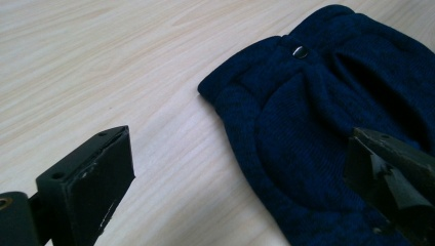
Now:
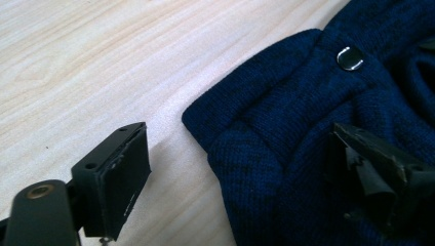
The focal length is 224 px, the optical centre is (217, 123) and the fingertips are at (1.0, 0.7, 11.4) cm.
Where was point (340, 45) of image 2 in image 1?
[292, 44]
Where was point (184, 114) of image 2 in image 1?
[199, 85]
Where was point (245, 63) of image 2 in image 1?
[235, 55]
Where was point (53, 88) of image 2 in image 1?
[113, 75]
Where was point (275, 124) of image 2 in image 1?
[254, 81]
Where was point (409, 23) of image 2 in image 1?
[335, 30]
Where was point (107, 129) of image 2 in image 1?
[148, 98]
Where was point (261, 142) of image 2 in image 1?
[246, 91]
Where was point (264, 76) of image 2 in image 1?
[247, 59]
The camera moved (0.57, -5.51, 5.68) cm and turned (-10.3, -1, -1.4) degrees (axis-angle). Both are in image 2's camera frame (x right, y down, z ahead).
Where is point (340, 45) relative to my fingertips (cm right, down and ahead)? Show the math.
Same point in image 1: (292, 44)
Lens distortion: small
Corrected for the turn = (292, 44) rotated by (10.3, 1, 1.4) degrees = (306, -3)
Parallax in y = -3 - 45 = -48 px
Pixels from centre = -3 - 123 = -126 px
Depth = (focal length * move down - pixels from centre * move ahead) / parallax = (224 * (-5.51) - (-126) * 5.68) / (-48) = (-1234.24 - (-715.68)) / (-48) = -518.56 / (-48) = 10.8 cm
Right of the camera = (x - centre x) * depth / focal length = (340 - 217) * 10.8 / 224 = 5.9 cm
Down from the camera = (y - centre y) * depth / focal length = (45 - 123) * 10.8 / 224 = -3.8 cm
From the fingertips = (right, down, depth) - fingertips = (5.9, -3.8, 10.8) - (1.0, 0.7, 11.4) = (4.9, -4.5, -0.6) cm
Is that point where the fingertips would close? no
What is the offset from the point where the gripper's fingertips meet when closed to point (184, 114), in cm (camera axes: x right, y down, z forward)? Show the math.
Same point in image 1: (199, 85)
Lens distortion: small
Corrected for the turn = (199, 85) rotated by (10.3, 1, 1.4) degrees = (204, 41)
Parallax in y = 41 - 114 = -73 px
Pixels from centre = 41 - 123 = -82 px
Depth = (focal length * move down - pixels from centre * move ahead) / parallax = (224 * (-5.51) - (-82) * 5.68) / (-73) = (-1234.24 - (-465.76)) / (-73) = -768.48 / (-73) = 10.5 cm
Right of the camera = (x - centre x) * depth / focal length = (184 - 217) * 10.5 / 224 = -1.5 cm
Down from the camera = (y - centre y) * depth / focal length = (114 - 123) * 10.5 / 224 = -0.4 cm
From the fingertips = (right, down, depth) - fingertips = (-1.5, -0.4, 10.5) - (1.0, 0.7, 11.4) = (-2.5, -1.1, -0.9) cm
Is that point where the fingertips would close? maybe
